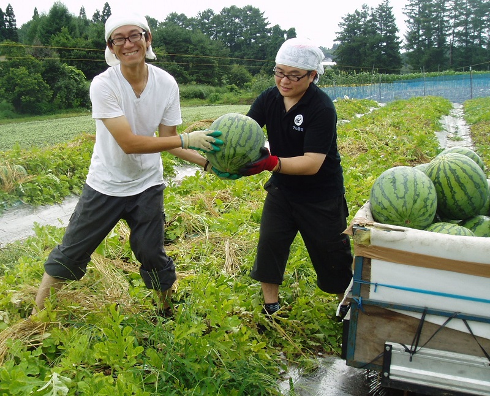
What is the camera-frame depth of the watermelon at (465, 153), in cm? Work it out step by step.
Edge pixels: (437, 155), (485, 171)
Real span across the view: about 31.1 cm
Apparent span = sqrt((485 - 437)^2 + (171 - 155)^2) = 51 px
Focal length: about 450 px
Depth = focal length * real span / apparent span = 450 * 31.1 / 51 = 274.4 cm
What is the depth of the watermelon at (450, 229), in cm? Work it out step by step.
Edge pixels: (426, 228), (474, 235)
Real span across the view: about 23.3 cm
Apparent span = sqrt((474 - 426)^2 + (235 - 228)^2) = 49 px
Depth = focal length * real span / apparent span = 450 * 23.3 / 49 = 214.0 cm
